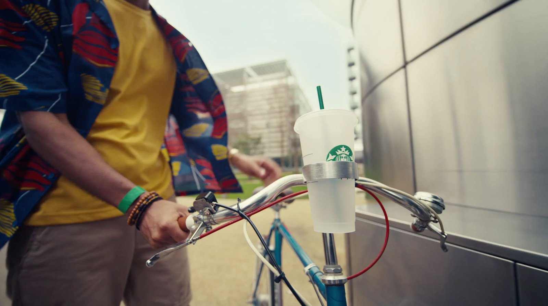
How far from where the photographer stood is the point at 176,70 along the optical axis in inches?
46.9

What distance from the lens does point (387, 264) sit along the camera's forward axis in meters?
1.05

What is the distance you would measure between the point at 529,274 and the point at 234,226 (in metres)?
5.05

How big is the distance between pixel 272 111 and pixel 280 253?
882 inches

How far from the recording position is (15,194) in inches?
30.2

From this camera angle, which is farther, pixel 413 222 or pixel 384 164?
pixel 384 164

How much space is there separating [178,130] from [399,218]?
3.87ft

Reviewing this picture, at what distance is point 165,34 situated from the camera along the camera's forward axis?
1.12 m

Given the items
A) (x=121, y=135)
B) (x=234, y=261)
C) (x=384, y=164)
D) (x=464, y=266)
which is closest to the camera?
(x=464, y=266)

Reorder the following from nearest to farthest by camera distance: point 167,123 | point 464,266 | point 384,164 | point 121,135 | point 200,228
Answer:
1. point 200,228
2. point 464,266
3. point 121,135
4. point 167,123
5. point 384,164

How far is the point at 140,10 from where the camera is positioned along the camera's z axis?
3.28 ft

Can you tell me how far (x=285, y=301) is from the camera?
86.6 inches

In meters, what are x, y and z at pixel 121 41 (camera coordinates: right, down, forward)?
(-0.59, -0.42, 0.93)

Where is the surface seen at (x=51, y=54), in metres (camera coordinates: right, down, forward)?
(-0.68, -0.30, 0.74)

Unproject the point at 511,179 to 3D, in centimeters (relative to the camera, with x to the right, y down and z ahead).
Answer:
(92, 10, 93)

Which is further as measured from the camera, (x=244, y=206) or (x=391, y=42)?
(x=391, y=42)

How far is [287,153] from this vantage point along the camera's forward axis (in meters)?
23.0

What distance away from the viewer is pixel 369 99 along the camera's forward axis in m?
1.95

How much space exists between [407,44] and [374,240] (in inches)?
44.3

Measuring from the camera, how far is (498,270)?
0.65 metres

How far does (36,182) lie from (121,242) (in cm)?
33

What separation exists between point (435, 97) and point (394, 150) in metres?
0.46

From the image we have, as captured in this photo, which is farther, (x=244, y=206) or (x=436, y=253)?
(x=436, y=253)
